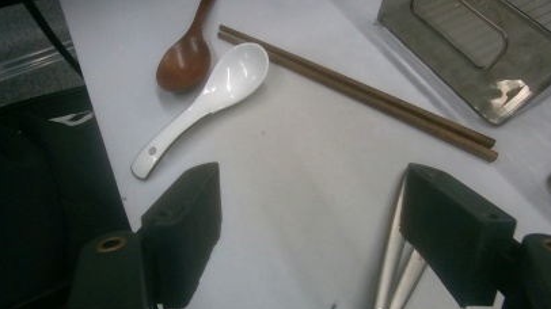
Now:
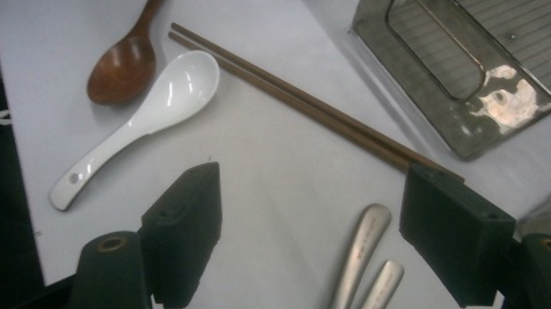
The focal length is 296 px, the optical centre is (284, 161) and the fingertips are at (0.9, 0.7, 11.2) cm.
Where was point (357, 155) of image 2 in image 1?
[394, 125]
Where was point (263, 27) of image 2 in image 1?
[299, 24]
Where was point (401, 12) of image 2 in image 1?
[423, 2]
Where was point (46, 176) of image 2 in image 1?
[127, 153]
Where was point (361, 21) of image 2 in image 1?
[386, 13]
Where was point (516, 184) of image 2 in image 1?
[544, 145]
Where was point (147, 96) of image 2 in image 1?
[206, 84]
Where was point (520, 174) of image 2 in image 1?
[547, 135]
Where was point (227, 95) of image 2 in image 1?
[273, 81]
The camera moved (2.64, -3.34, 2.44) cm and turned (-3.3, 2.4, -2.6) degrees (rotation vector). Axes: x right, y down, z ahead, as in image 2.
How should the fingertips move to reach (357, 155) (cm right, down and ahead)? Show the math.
Match in image 1: (394, 125)
Lens distortion: small
Without the rotation = (394, 125) rotated by (3.3, -2.4, 2.6) degrees = (383, 113)
Parallax in y = 113 - 155 = -42 px
Pixels from centre = 113 - 161 = -48 px
Depth = (focal length * move down - pixels from centre * move ahead) / parallax = (296 * (-3.34) - (-48) * 2.44) / (-42) = (-988.64 - (-117.12)) / (-42) = -871.52 / (-42) = 20.8 cm
Right of the camera = (x - centre x) * depth / focal length = (357 - 284) * 20.8 / 296 = 5.1 cm
Down from the camera = (y - centre y) * depth / focal length = (155 - 161) * 20.8 / 296 = -0.4 cm
From the fingertips = (right, down, depth) - fingertips = (5.1, -0.4, 20.8) - (0.9, 0.7, 11.2) = (4.2, -1.1, 9.6) cm
Would the fingertips close on that exact spot? no
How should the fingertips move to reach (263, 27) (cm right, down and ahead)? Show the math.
Match in image 1: (299, 24)
Lens distortion: small
Without the rotation = (299, 24) rotated by (3.3, -2.4, 2.6) degrees = (294, 4)
Parallax in x = 294 - 263 = 31 px
Pixels from centre = 294 - 284 = 10 px
Depth = (focal length * move right - pixels from centre * move ahead) / parallax = (296 * 2.64 - 10 * 2.44) / 31 = (781.44 - 24.4) / 31 = 757.04 / 31 = 24.4 cm
Right of the camera = (x - centre x) * depth / focal length = (263 - 284) * 24.4 / 296 = -1.7 cm
Down from the camera = (y - centre y) * depth / focal length = (27 - 161) * 24.4 / 296 = -11.0 cm
From the fingertips = (right, down, depth) - fingertips = (-1.7, -11.0, 24.4) - (0.9, 0.7, 11.2) = (-2.6, -11.7, 13.2) cm
Would the fingertips close on that exact spot? no
